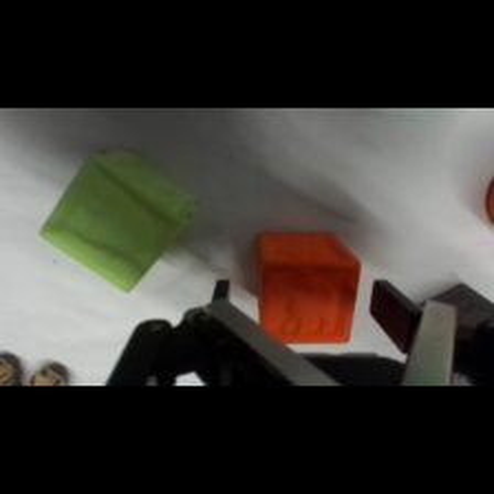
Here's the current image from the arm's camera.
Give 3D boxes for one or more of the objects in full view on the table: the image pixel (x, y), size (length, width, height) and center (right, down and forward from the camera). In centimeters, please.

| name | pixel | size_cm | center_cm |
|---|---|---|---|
| green cube | [117, 217] | [5.6, 5.4, 5.2] | [-6.7, -1.9, 15.9] |
| orange cube | [309, 283] | [5.6, 5.4, 5.2] | [3.4, 2.2, 17.4] |

